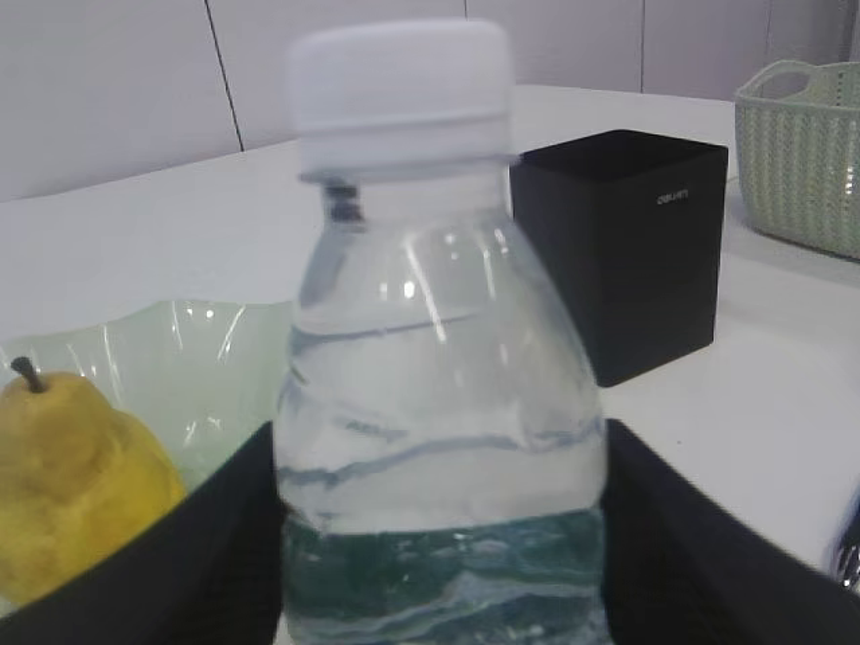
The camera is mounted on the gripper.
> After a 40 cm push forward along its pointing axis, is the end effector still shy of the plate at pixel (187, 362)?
No.
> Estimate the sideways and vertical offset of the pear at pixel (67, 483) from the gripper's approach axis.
The sideways and vertical offset from the gripper's axis to the pear at pixel (67, 483) is 11.7 cm to the left and 5.7 cm down.
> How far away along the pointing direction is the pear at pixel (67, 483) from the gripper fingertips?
7.5 cm forward.
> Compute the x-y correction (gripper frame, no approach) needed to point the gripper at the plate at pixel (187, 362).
It's 12.0 cm to the left and 6.9 cm down in the gripper's frame.
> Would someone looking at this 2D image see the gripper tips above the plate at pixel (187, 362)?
No.
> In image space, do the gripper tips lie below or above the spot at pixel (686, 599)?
The gripper tips appear above the spot at pixel (686, 599) in the picture.
